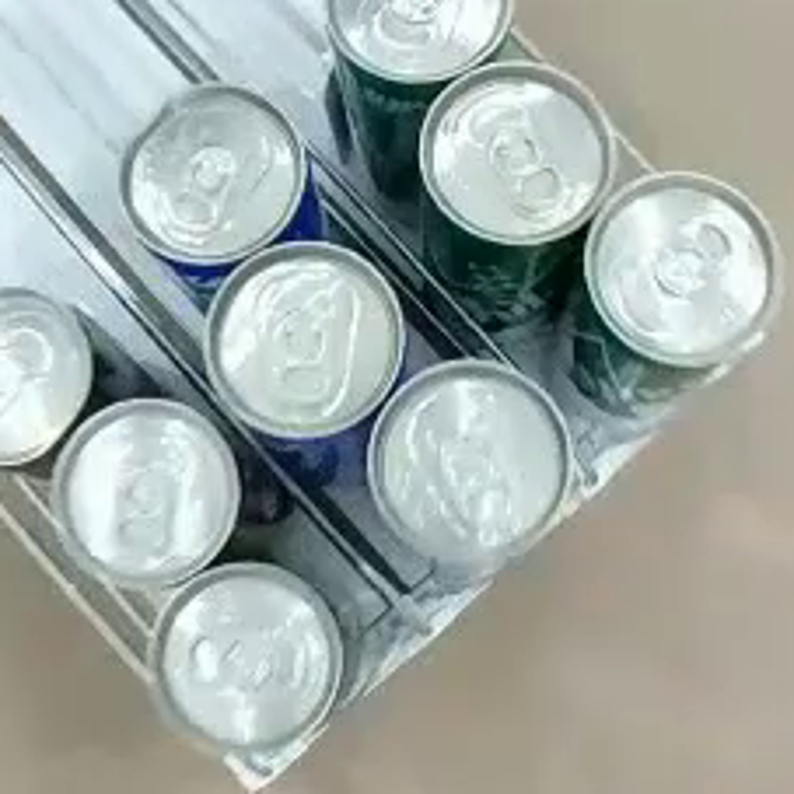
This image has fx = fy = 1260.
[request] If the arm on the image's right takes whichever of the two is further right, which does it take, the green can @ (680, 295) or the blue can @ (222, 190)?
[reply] the green can
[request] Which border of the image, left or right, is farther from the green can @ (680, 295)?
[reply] left
